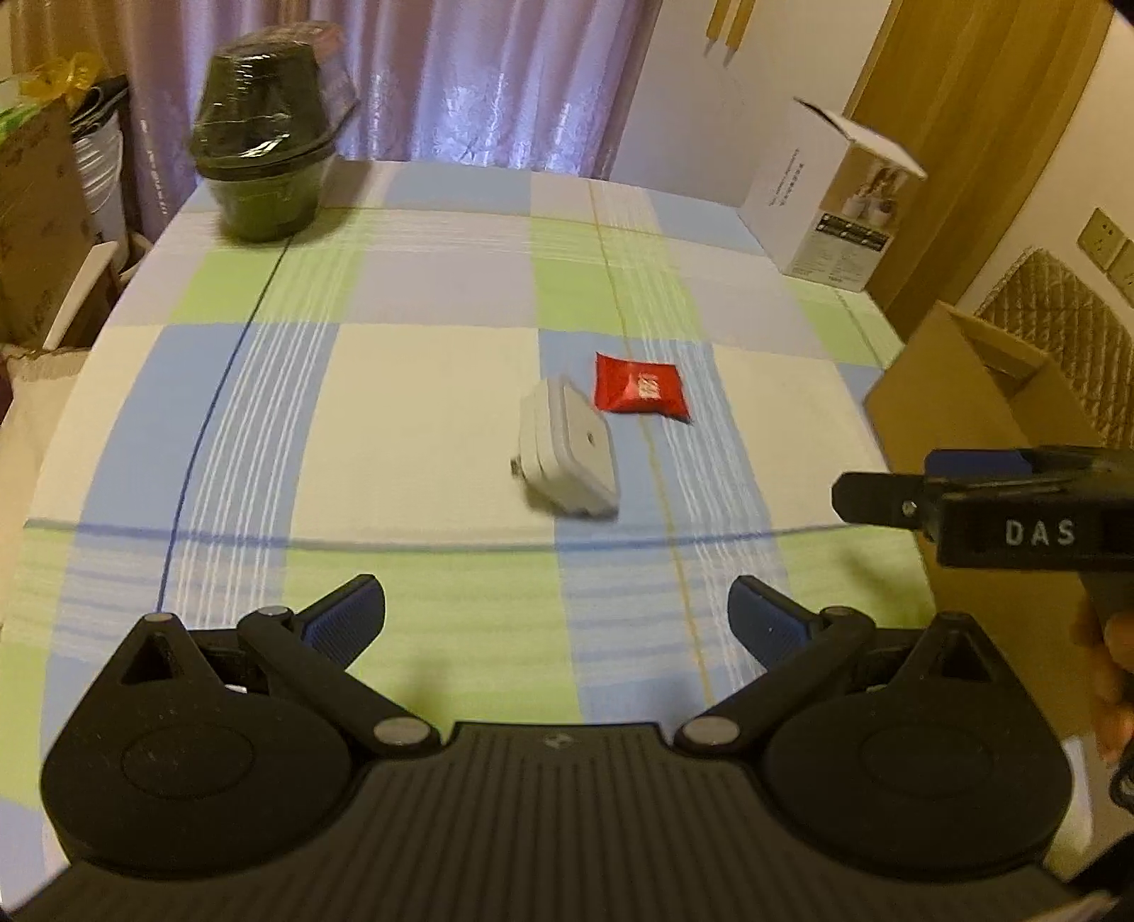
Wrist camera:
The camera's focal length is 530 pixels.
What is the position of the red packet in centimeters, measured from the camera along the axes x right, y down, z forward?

(4.3, -4.6, 35.5)

